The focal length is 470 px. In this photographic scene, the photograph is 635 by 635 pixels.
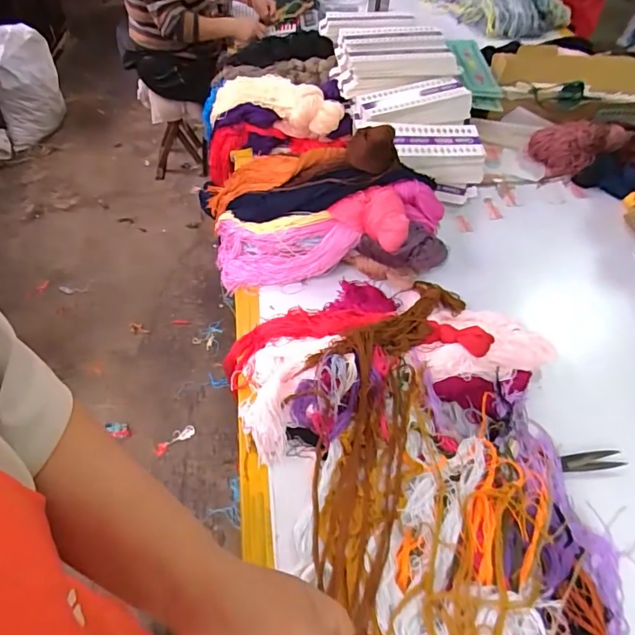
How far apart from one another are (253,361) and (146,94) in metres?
1.528

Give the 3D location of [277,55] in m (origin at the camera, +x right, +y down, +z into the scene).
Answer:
(-0.115, -0.742, 1.293)

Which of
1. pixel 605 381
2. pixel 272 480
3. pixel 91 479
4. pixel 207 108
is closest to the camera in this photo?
pixel 91 479

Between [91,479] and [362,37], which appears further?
[362,37]

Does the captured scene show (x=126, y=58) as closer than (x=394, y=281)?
No

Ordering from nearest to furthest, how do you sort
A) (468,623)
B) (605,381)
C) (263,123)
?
(468,623)
(605,381)
(263,123)

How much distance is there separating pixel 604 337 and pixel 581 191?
474 millimetres

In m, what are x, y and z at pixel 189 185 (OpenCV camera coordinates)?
(-0.598, -0.616, 2.121)

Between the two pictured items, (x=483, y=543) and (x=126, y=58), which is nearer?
(x=483, y=543)

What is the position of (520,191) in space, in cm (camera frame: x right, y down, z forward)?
(48.8, -30.9, 117.7)

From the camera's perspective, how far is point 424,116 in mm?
1126

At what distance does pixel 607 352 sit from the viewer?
0.873m

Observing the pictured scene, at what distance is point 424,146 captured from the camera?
1.049 meters

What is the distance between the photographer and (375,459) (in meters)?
0.673

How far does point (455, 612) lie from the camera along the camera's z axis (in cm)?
55.7

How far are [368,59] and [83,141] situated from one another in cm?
169.5

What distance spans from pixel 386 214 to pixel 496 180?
1.702 ft

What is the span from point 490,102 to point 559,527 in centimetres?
104.8

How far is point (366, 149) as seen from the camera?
84.1 centimetres

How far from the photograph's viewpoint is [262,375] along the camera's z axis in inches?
29.88

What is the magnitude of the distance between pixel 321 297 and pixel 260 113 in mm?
569

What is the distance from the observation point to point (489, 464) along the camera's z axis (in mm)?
662

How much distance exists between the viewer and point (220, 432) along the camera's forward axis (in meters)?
1.385
